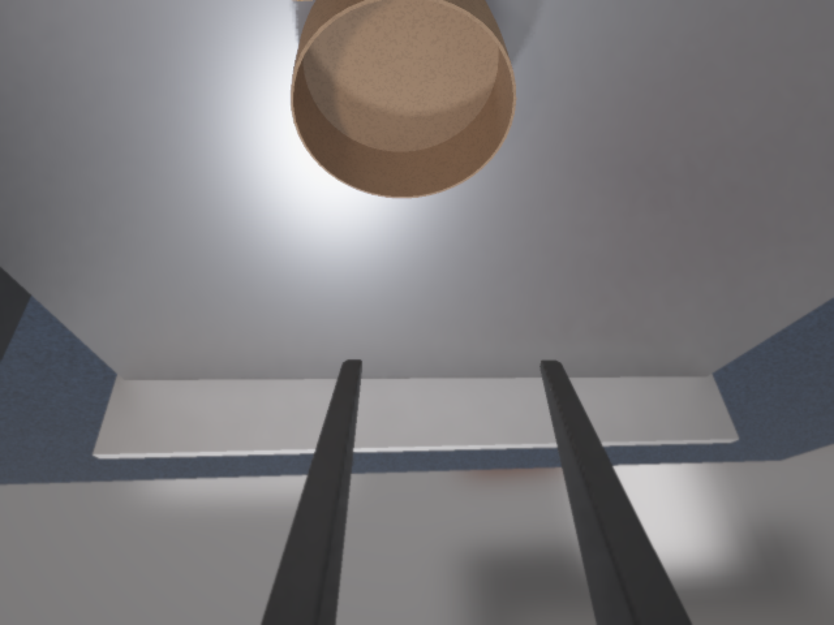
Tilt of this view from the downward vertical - 59 deg
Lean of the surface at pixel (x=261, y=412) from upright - 0 deg
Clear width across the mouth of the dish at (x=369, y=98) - 12.8 centimetres
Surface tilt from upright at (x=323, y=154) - 1 deg
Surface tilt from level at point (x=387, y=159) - 86 deg
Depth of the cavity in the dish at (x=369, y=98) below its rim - 4.6 centimetres
